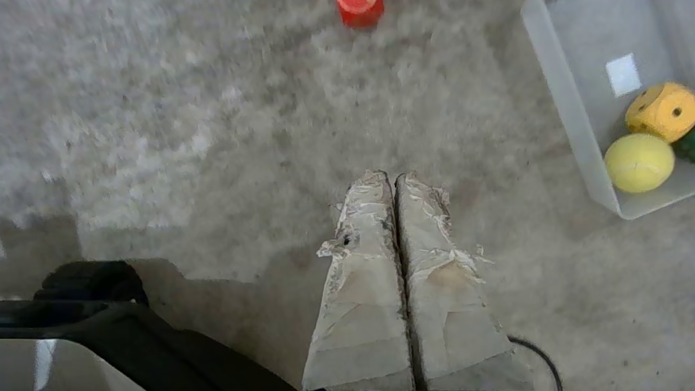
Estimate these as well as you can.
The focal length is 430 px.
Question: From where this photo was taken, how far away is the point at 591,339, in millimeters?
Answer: about 523 millimeters

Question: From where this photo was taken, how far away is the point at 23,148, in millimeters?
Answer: about 552 millimeters

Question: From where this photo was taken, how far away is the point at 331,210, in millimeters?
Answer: about 534 millimeters

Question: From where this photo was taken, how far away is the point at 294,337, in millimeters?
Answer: about 549 millimeters

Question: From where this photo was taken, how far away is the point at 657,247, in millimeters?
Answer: about 508 millimeters

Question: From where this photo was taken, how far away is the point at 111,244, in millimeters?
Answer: about 556 millimeters

